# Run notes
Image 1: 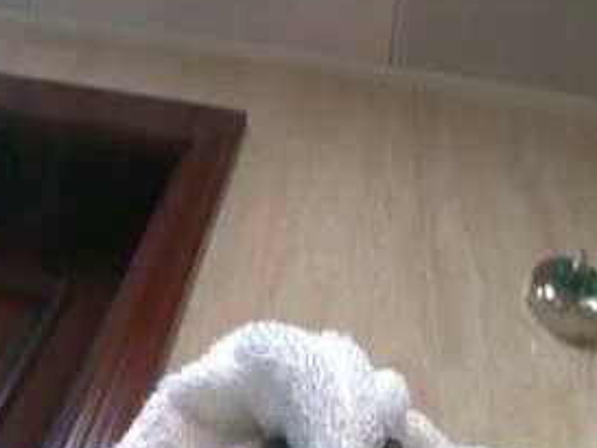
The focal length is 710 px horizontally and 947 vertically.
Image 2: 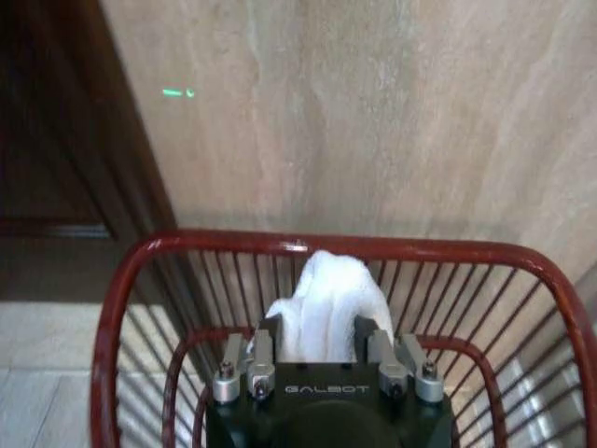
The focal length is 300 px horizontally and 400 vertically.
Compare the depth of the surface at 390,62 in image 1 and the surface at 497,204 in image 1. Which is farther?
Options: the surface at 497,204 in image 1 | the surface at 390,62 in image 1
the surface at 390,62 in image 1
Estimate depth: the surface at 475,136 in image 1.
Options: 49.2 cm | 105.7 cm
105.7 cm
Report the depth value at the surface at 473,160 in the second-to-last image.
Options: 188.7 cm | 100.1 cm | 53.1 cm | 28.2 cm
100.1 cm
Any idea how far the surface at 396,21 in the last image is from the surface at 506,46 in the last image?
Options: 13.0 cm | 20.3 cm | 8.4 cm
8.4 cm
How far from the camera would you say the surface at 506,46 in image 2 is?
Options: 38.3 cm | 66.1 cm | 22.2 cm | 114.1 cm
22.2 cm
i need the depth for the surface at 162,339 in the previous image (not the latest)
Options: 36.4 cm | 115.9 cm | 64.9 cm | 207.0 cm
64.9 cm
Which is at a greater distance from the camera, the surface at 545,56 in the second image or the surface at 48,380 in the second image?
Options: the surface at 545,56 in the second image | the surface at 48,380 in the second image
the surface at 48,380 in the second image
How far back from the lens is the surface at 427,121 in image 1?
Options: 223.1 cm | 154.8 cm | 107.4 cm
107.4 cm
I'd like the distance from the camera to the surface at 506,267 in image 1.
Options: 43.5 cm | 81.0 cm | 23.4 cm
81.0 cm
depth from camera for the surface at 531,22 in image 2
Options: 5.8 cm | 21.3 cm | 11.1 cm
21.3 cm
